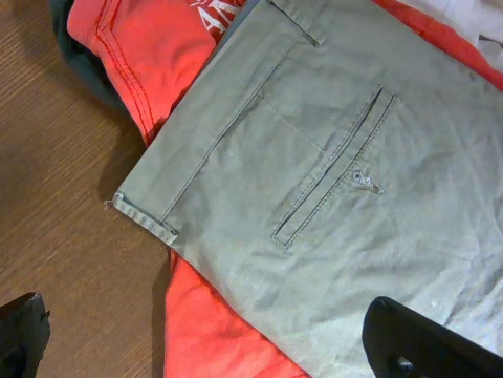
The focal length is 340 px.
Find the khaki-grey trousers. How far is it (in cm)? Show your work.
Location: (335, 180)
Endpoints: (282, 349), (476, 75)
Apparent size = sqrt((476 - 282)^2 + (349 - 75)^2) = 336 px
Real size: about 25.1 cm
Depth = focal length * real size / apparent size = 340 * 25.1 / 336 = 25.4 cm
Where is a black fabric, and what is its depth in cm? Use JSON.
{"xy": [84, 62], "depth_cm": 21.3}
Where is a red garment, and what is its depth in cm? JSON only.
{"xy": [151, 42], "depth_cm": 21.3}
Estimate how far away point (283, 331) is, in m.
0.23
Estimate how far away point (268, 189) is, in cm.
23.3
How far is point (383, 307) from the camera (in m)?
0.09
